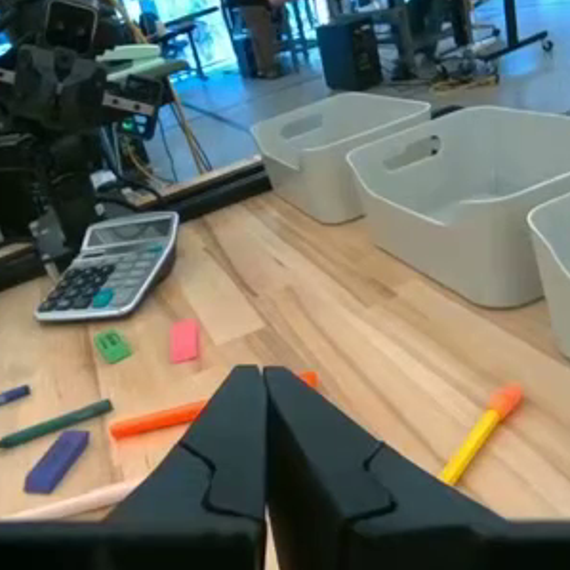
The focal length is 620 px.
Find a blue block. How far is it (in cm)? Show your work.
Position in the image: (56, 462)
Opposite edges: (32, 493), (79, 431)
Size in the image = √((79 - 32)² + (493 - 431)²) = 78 px
Actual size ≈ 5.0 cm
Depth = focal length · actual size / size in the image = 620 · 5.0 / 78 = 39.7 cm
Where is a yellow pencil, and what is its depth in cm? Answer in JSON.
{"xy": [509, 395], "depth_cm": 32.4}
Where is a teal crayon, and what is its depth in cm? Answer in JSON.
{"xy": [98, 407], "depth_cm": 43.7}
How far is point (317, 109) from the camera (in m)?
0.761
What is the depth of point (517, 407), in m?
0.324
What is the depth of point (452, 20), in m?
4.256
